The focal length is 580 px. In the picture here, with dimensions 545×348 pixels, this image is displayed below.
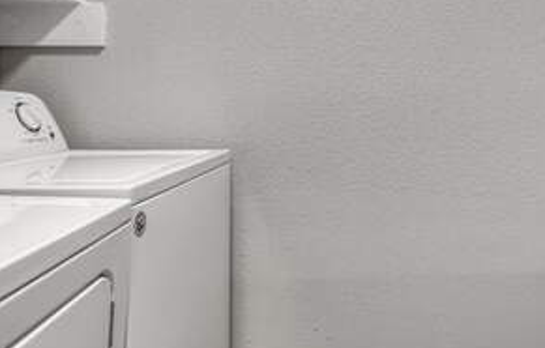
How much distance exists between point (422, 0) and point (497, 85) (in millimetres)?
327

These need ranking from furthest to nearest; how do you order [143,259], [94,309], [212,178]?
[212,178]
[143,259]
[94,309]

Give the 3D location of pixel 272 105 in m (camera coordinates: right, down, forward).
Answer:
(0.01, -0.20, 1.69)

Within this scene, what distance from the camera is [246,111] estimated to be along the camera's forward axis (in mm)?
1708

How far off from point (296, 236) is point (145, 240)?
2.42 feet

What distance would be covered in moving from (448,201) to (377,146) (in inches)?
10.2

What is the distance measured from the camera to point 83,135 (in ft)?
5.91

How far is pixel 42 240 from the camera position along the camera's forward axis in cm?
73

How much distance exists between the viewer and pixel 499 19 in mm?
1555

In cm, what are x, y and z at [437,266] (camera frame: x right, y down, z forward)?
(48, 27, 167)

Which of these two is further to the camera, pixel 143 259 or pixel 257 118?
pixel 257 118

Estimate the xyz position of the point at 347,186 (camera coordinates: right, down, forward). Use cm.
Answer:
(22, 3, 169)

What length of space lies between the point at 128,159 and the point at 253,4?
57 cm

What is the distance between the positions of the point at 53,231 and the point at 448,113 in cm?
116

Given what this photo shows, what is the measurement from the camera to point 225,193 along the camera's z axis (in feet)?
5.40

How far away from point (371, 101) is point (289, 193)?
358mm

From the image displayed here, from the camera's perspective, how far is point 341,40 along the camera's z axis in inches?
64.6

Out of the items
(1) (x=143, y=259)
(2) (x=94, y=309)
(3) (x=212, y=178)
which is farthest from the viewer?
(3) (x=212, y=178)

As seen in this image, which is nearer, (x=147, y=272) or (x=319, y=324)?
(x=147, y=272)

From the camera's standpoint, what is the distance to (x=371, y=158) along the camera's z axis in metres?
1.66

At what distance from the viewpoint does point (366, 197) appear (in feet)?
5.51

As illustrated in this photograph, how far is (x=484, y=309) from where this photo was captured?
5.43 ft

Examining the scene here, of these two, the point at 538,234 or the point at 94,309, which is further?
the point at 538,234
